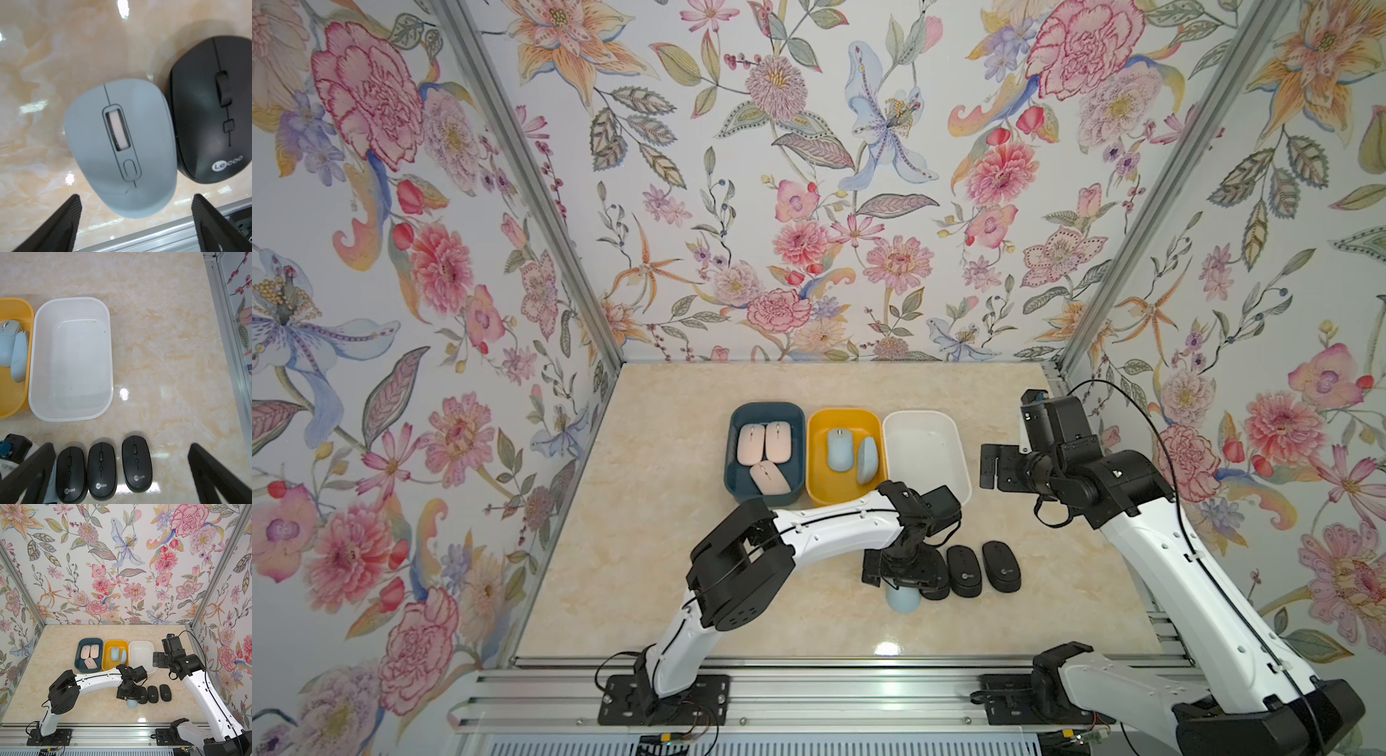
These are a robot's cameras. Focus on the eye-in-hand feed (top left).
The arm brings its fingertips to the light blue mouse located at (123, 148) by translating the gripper 0.7 cm left, 4.5 cm up and 0.4 cm back.
